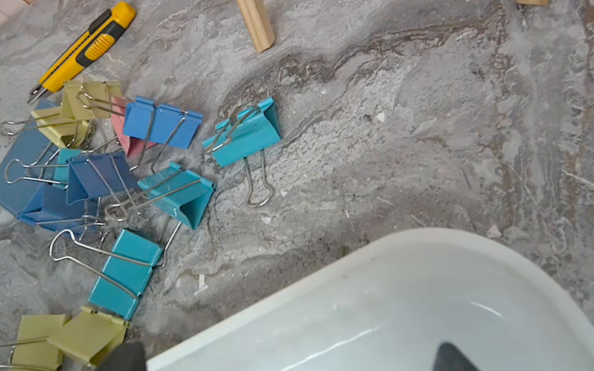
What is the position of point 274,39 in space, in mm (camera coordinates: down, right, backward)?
(-110, -18, -313)

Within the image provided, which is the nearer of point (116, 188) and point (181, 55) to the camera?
point (116, 188)

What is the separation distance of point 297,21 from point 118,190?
0.190 metres

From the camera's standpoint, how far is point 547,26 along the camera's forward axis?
0.221 metres

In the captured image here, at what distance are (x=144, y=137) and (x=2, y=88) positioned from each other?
1.272ft

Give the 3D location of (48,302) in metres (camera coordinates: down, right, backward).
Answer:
(0.091, -0.215, -0.359)

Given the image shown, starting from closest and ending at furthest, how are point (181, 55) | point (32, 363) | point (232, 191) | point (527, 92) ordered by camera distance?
1. point (527, 92)
2. point (232, 191)
3. point (32, 363)
4. point (181, 55)

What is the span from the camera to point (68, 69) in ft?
1.446

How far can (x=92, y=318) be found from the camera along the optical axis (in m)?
0.313

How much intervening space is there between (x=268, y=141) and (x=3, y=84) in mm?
482

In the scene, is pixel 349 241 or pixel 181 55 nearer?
pixel 349 241

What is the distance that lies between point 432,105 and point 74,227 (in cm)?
29.9

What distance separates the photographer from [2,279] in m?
0.400

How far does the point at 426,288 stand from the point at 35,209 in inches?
11.93

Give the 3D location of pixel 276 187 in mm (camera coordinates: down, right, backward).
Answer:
(0, -15, -278)

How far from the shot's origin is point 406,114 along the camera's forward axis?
24.6cm

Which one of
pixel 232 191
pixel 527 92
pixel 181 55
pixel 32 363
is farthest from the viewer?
pixel 181 55

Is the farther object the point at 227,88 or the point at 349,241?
the point at 227,88

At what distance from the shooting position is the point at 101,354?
0.941 feet

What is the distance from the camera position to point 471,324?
7.85 inches

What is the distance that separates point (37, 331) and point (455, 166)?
325 millimetres

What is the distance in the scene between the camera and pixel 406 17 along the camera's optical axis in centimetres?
26.5

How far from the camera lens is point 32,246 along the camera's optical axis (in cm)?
39.3
